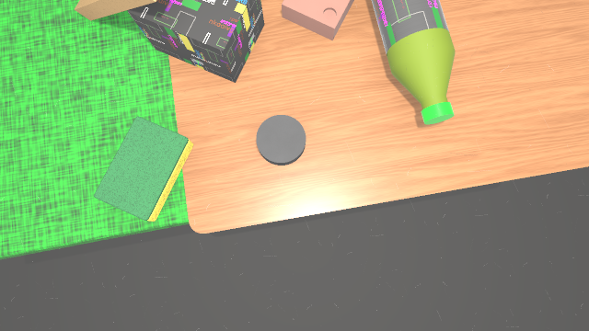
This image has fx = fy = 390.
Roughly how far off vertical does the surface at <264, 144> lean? roughly 90 degrees
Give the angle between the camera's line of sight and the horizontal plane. roughly 79 degrees
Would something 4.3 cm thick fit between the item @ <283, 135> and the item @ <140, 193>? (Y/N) Y
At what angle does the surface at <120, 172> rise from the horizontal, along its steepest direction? roughly 0 degrees
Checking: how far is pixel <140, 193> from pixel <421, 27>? roughly 32.9 cm
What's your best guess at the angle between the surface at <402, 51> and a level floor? roughly 51 degrees
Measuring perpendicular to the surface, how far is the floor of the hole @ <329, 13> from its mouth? roughly 0.4 cm
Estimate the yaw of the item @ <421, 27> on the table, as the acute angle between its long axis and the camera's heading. roughly 11 degrees
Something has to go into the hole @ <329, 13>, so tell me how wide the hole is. roughly 1.5 cm
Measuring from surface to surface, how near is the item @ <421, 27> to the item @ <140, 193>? roughly 22.9 cm
